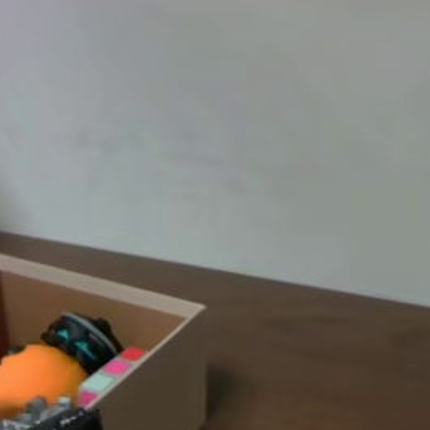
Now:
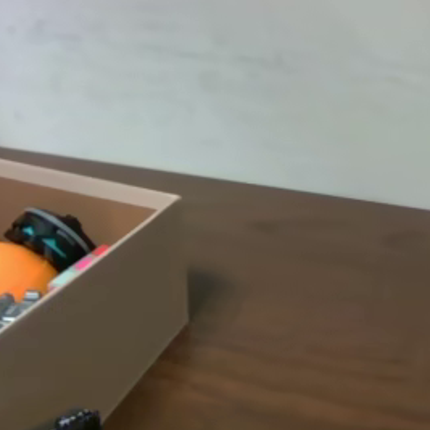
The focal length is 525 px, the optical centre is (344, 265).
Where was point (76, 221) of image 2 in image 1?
[106, 323]
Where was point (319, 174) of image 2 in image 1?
[333, 272]
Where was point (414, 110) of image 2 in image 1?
[424, 215]
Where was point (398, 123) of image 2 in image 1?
[408, 227]
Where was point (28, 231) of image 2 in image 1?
[63, 334]
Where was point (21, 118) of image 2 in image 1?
[57, 212]
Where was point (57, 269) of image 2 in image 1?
[87, 371]
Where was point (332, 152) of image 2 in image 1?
[346, 251]
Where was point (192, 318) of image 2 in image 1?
[208, 417]
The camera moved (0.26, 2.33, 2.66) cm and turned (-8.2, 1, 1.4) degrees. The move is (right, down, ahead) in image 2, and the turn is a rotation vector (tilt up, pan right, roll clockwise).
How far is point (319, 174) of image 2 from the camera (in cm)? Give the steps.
In image 1: (333, 272)
Lens distortion: small
Without the rotation = (333, 272) rotated by (8.2, -1, -1.4) degrees = (323, 197)
Shift in y = 197 − 174 = 23 px
Pixels from centre = 197 − 265 = -68 px
Depth = (focal length × move down − pixels from centre × move ahead) / shift = (525 × 2.33 − (-68) × 2.66) / 23 = (1223.25 − (-180.88)) / 23 = 1404.13 / 23 = 61.0 cm
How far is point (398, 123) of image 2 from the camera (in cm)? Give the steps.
In image 1: (408, 227)
Lens distortion: small
Without the rotation = (408, 227) rotated by (8.2, -1, -1.4) degrees = (398, 149)
Shift in y = 149 − 123 = 26 px
Pixels from centre = 149 − 265 = -116 px
Depth = (focal length × move down − pixels from centre × move ahead) / shift = (525 × 2.33 − (-116) × 2.66) / 26 = (1223.25 − (-308.56)) / 26 = 1531.81 / 26 = 58.9 cm
